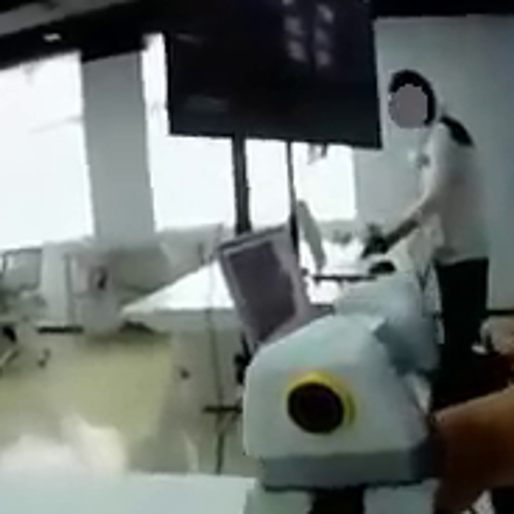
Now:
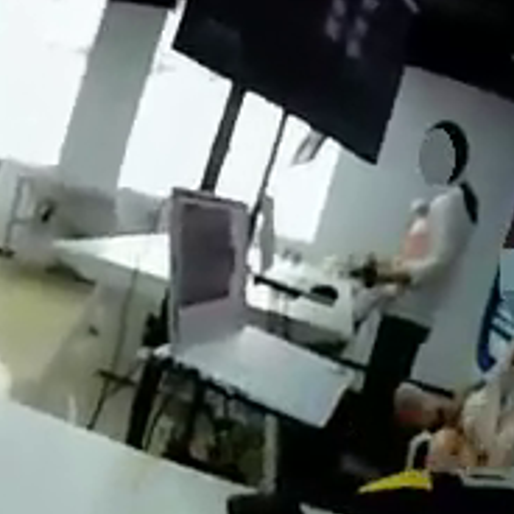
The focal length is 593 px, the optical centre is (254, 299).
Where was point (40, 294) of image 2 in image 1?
[124, 355]
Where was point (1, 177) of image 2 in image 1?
[46, 263]
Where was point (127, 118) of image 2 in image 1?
[141, 165]
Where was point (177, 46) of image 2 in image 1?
[174, 132]
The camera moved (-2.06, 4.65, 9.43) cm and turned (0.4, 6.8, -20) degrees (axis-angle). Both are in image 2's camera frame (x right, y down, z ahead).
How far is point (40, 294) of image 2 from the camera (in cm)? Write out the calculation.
In image 1: (124, 355)
Lens distortion: too large to triangulate
Depth ≈ 437.9 cm
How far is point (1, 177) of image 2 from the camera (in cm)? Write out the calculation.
In image 1: (46, 263)
Lens distortion: too large to triangulate
Depth ≈ 499.5 cm
